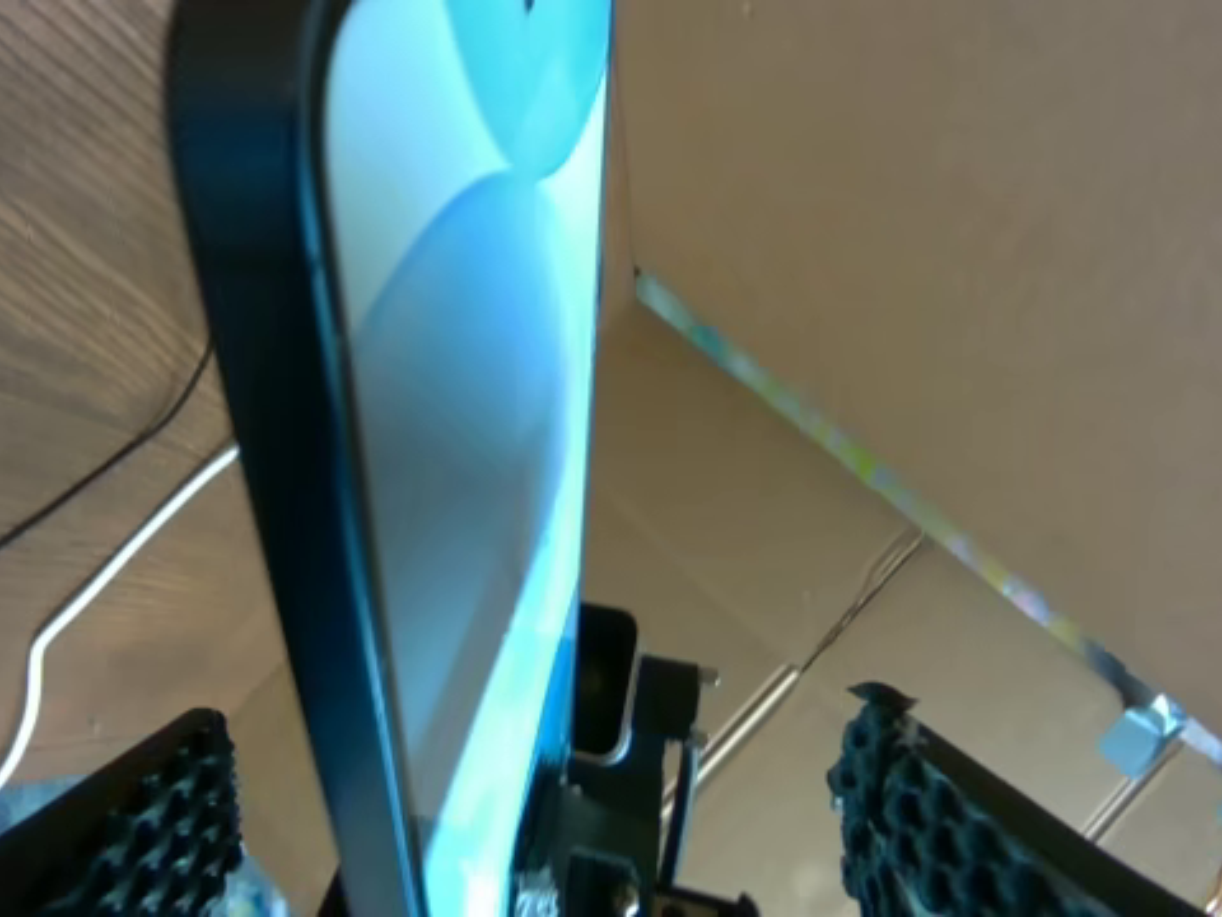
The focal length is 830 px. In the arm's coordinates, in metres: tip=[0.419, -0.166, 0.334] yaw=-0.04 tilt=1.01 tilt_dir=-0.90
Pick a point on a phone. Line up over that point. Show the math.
Phone: at (365, 373)
Where the gripper would land: (505, 749)
Gap right in the picture ≈ 0.006 m (as if seen from straight overhead; perspective puts the point's pixel left of the landing spot)
Gap up in the picture ≈ 0.062 m
Picture right, in the arm's axes = (cos(yaw), sin(yaw)) = (cos(-0.04), sin(-0.04)) = (0.999, -0.040)
Picture up, in the arm's axes = (-sin(yaw), cos(yaw)) = (0.040, 0.999)
Move = gap right × picture right + gap up × picture up = 0.006 × (0.999, -0.040) + 0.062 × (0.040, 0.999) = (0.008, 0.062) m
New position = tip + move = (0.419, -0.166) + (0.008, 0.062) = (0.427, -0.104) m
Length of the move = √(0.008² + 0.062²) = 0.063 m
Lined up already (within 0.02 m)? 0.063 ≥ 0.02, so no
